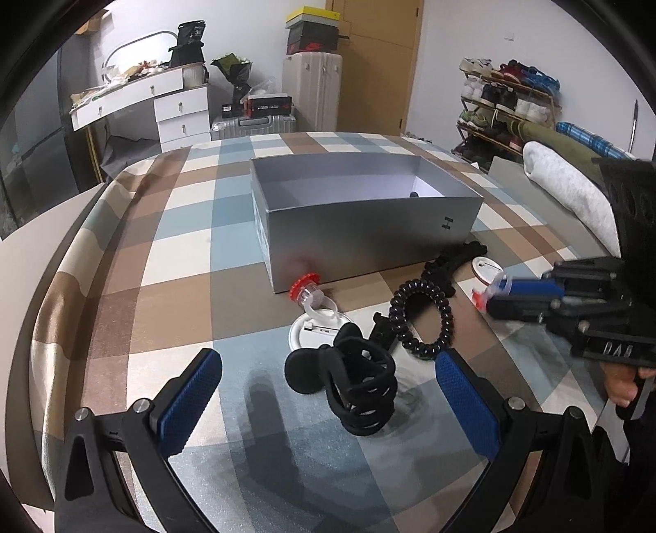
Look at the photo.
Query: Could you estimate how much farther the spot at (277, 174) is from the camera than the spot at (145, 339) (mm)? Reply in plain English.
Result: It's 72 mm deeper.
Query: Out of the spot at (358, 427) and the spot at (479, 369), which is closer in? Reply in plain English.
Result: It looks like the spot at (358, 427) is nearer.
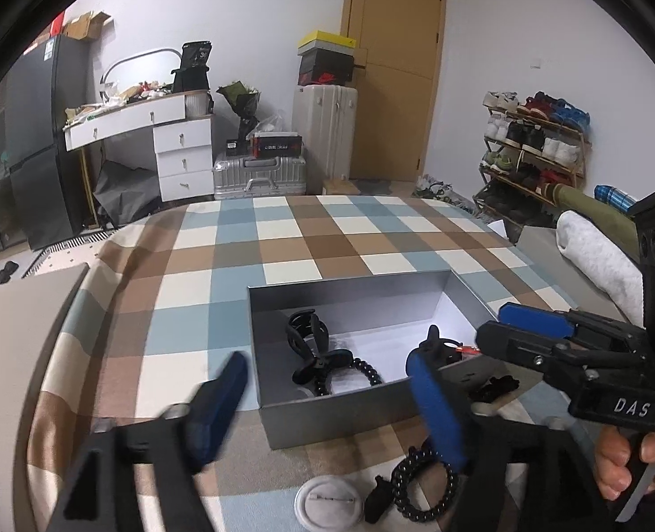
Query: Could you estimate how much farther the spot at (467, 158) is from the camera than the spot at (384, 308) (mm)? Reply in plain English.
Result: It's 1558 mm deeper.
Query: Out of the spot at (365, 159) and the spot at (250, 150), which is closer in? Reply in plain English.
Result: It looks like the spot at (250, 150) is nearer.
